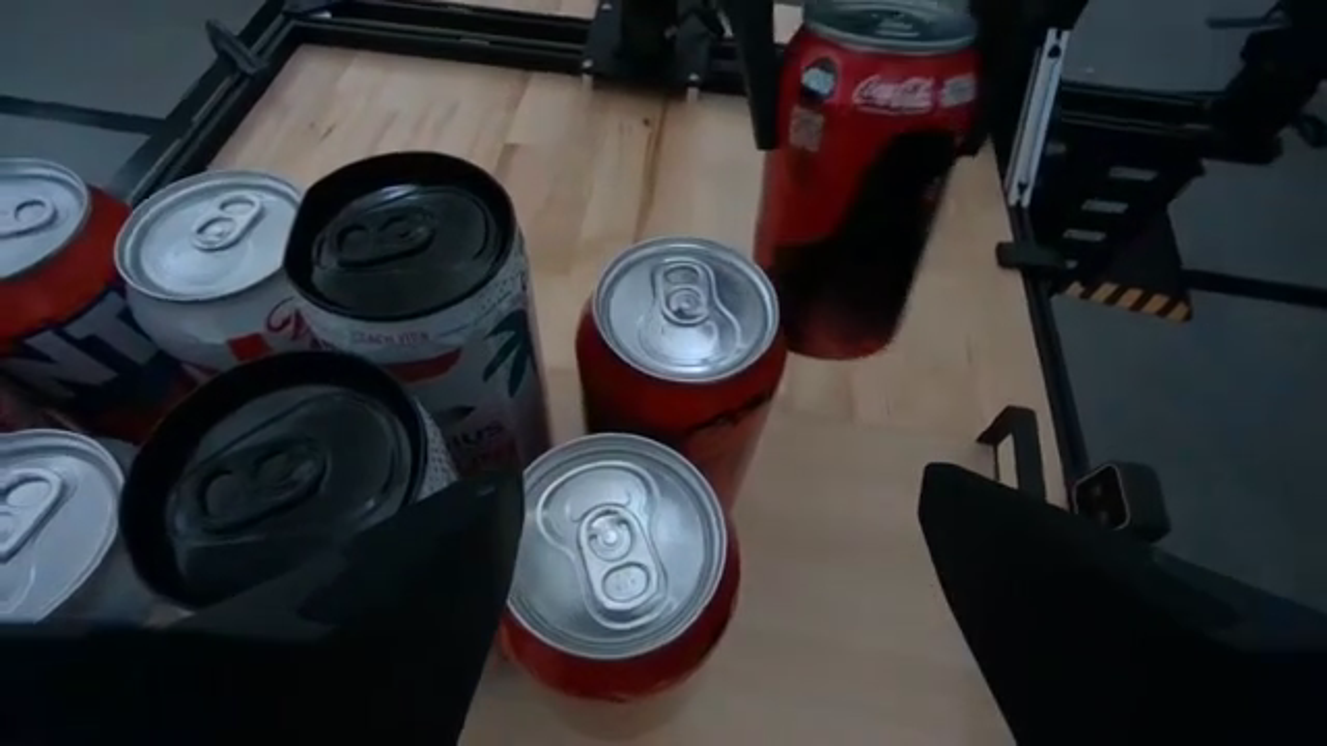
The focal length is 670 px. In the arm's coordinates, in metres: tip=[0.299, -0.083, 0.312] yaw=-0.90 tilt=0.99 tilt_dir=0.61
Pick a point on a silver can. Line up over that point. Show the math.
Silver can: pixel (67, 570)
Where the gripper would land: (694, 598)
Error right in the image ~ -0.133 m
Error up in the image ~ 0.001 m
Image right, in the arm's axes = (cos(yaw), sin(yaw)) = (cos(-0.90), sin(-0.90)) = (0.622, -0.783)
Image up, in the arm's axes = (-sin(yaw), cos(yaw)) = (0.783, 0.622)
Move = error right * image right + error up * image up = -0.133 * (0.622, -0.783) + 0.001 * (0.783, 0.622) = (-0.082, 0.105) m
Goal = tip + move = (0.299, -0.083) + (-0.082, 0.105) = (0.217, 0.022) m
Distance to move = sqrt((-0.082)**2 + 0.105**2) = 0.133 m
Lined up before the move (within 0.02 m)? 0.133 >= 0.02, so no
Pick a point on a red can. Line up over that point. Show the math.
Red can: pixel (878, 83)
Where the gripper would land: (694, 598)
Error right in the image ~ 0.050 m
Error up in the image ~ 0.132 m
Image right, in the arm's axes = (cos(yaw), sin(yaw)) = (cos(-0.90), sin(-0.90)) = (0.622, -0.783)
Image up, in the arm's axes = (-sin(yaw), cos(yaw)) = (0.783, 0.622)
Move = error right * image right + error up * image up = 0.050 * (0.622, -0.783) + 0.132 * (0.783, 0.622) = (0.134, 0.043) m
Goal = tip + move = (0.299, -0.083) + (0.134, 0.043) = (0.433, -0.040) m
Distance to move = sqrt(0.134**2 + 0.043**2) = 0.141 m
Lined up before the move (within 0.02 m)? 0.141 >= 0.02, so no
